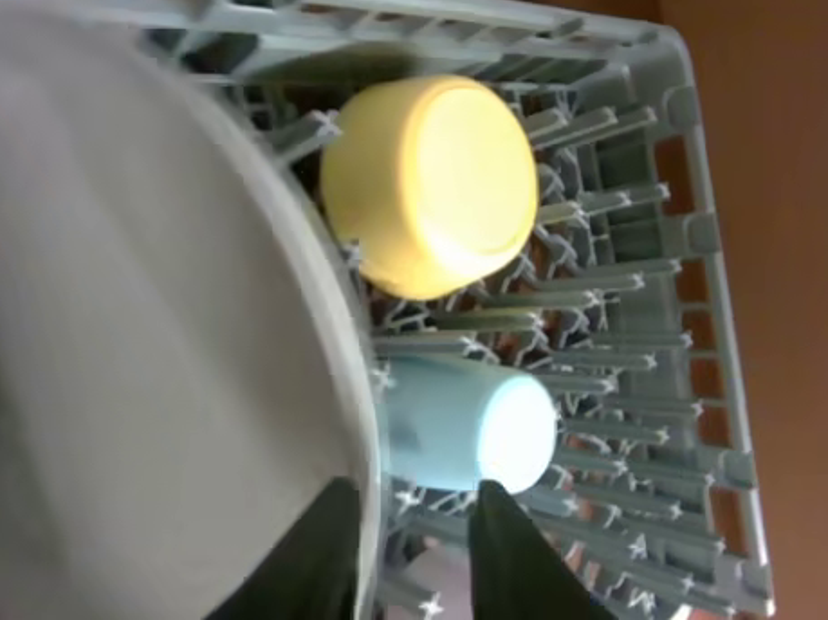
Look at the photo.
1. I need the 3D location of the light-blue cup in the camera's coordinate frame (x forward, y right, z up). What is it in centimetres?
(26.2, 2.7, -6.0)
